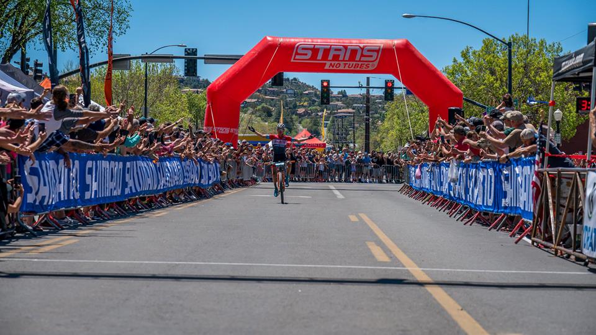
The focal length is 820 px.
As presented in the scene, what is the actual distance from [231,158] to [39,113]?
77.8 feet

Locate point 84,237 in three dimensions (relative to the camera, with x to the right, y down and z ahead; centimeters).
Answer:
(-294, 97, 1126)

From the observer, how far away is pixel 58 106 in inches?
518

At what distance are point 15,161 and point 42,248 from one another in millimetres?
2282

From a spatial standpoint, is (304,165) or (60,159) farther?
(304,165)

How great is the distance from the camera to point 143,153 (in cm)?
1912

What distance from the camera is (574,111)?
61.9 metres

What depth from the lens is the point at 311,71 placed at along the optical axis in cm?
3347

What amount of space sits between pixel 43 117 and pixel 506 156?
7.60 metres

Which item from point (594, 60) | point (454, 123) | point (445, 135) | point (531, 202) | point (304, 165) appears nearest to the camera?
point (594, 60)

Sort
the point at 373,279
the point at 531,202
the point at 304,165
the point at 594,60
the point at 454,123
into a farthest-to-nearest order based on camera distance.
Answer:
the point at 304,165 → the point at 454,123 → the point at 531,202 → the point at 594,60 → the point at 373,279

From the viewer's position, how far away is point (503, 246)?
37.3 ft

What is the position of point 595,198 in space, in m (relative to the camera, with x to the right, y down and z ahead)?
(3.30, 0.35, 9.09)

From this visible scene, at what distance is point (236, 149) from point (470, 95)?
2807 cm

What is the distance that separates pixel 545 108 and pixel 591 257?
50818mm

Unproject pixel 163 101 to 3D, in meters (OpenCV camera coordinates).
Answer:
(-12.86, -6.33, 78.44)

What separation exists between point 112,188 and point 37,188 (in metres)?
3.98

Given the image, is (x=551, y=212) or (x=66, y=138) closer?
(x=551, y=212)

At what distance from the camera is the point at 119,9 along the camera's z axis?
130ft

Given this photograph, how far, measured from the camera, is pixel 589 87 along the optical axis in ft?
42.5

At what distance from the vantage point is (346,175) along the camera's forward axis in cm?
5244

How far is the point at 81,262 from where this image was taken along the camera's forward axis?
8500mm
